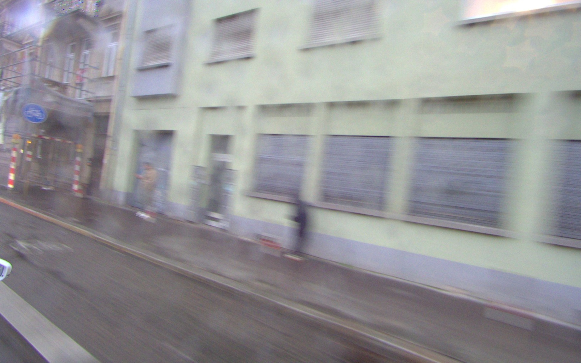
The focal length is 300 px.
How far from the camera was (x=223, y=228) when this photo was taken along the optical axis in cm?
855

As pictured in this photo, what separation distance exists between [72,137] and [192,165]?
6.99 m

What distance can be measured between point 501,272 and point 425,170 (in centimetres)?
217

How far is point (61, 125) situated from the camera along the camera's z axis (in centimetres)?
1221

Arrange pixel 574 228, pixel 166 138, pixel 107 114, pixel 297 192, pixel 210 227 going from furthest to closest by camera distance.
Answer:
pixel 107 114, pixel 166 138, pixel 210 227, pixel 297 192, pixel 574 228

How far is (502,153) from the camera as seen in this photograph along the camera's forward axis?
541 centimetres

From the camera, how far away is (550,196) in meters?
4.88

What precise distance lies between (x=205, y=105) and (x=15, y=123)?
19.7 ft

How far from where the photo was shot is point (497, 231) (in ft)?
16.8

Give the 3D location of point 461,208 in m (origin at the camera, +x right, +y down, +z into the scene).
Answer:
(3.24, 0.34, 5.69)

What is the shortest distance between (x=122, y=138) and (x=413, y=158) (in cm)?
1058

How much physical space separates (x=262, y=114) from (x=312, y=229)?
3621 mm

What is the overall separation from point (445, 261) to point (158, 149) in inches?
381

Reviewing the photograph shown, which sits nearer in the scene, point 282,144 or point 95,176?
point 282,144

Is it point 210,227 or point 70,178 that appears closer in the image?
point 210,227

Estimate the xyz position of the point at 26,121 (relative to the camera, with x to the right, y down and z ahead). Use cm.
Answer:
(-813, -201, 916)

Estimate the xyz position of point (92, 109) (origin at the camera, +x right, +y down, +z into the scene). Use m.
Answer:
(-8.24, -3.20, 12.35)

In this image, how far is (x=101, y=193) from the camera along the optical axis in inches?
501

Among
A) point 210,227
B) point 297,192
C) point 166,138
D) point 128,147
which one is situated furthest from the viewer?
point 128,147

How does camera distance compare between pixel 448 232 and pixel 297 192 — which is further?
pixel 297 192

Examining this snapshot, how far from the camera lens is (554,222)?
16.4 feet

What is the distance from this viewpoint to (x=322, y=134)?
7.16 m

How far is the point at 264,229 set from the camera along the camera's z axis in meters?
7.73
